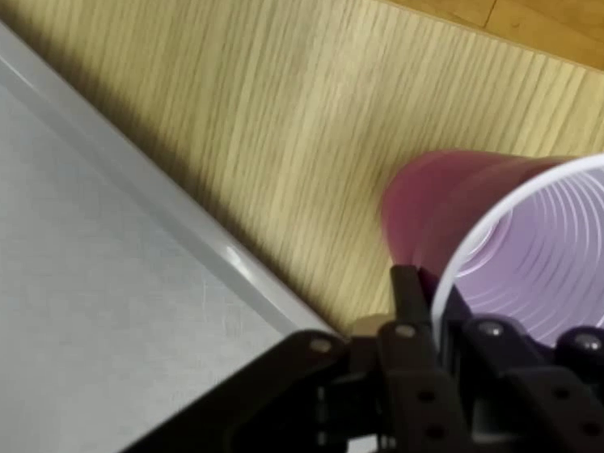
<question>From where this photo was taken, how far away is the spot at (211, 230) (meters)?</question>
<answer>about 0.244 meters</answer>
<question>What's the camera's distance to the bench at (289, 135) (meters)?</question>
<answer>about 0.257 meters</answer>
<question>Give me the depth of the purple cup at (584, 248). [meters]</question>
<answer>about 0.208 meters</answer>
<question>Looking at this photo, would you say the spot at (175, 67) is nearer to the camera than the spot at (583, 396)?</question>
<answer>no</answer>
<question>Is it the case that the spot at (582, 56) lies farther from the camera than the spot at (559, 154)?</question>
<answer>yes</answer>
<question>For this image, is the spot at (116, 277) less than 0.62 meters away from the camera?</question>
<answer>yes</answer>
